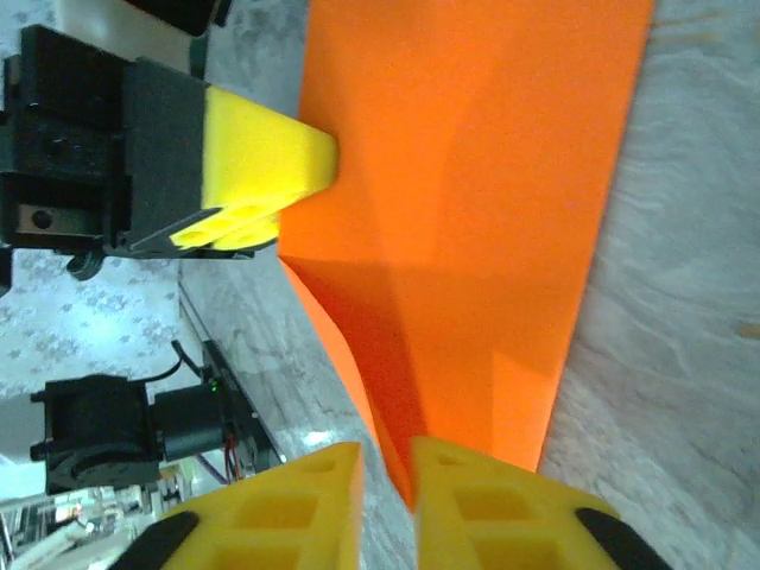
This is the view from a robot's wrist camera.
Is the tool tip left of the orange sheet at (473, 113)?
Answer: yes
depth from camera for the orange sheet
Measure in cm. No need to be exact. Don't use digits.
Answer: twelve centimetres
